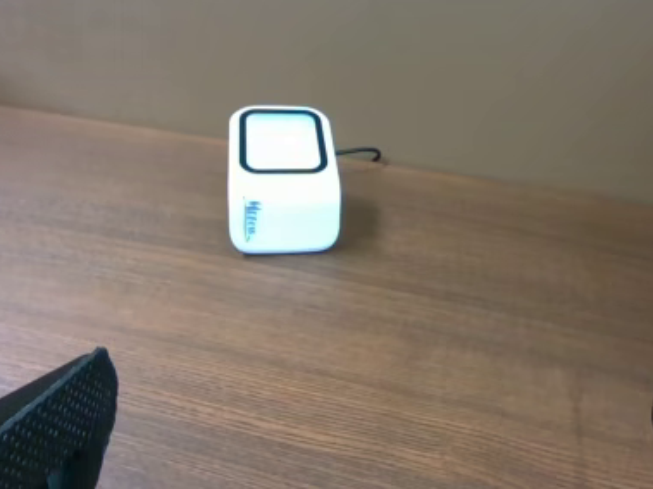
the scanner forward offset from the jaw tips along the gripper's pointing direction ... 33.4 centimetres
